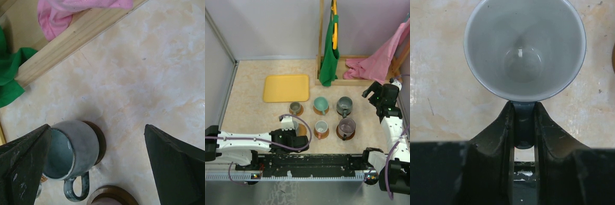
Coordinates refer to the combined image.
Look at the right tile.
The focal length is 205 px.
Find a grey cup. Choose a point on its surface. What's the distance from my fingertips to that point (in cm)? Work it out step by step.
Where the fingertips would meet: pixel (525, 106), depth ≈ 14.9 cm
Grey cup: pixel (525, 40), depth ≈ 15.5 cm
Ahead = object depth - fingertip depth = 15.5 - 14.9 = 0.6 cm
Right of the fingertips ≈ 0.0 cm
Down from the fingertips ≈ -4.9 cm
Total distance = sqrt(ahead^2 + right^2 + down^2) = sqrt(0.6^2 + 0.0^2 + (-4.9)^2) = 4.9 cm
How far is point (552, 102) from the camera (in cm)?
23.4
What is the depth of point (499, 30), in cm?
13.7
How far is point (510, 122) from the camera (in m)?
0.102
